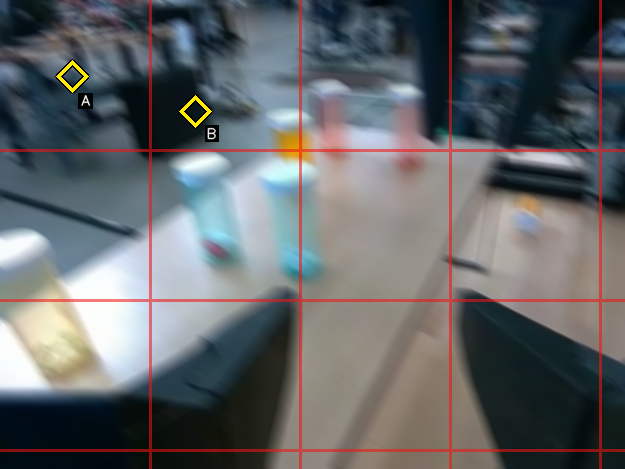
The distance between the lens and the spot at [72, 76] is 3.33 m.
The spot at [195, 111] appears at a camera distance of 3.47 m.
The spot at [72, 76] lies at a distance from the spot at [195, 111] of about 0.92 m.
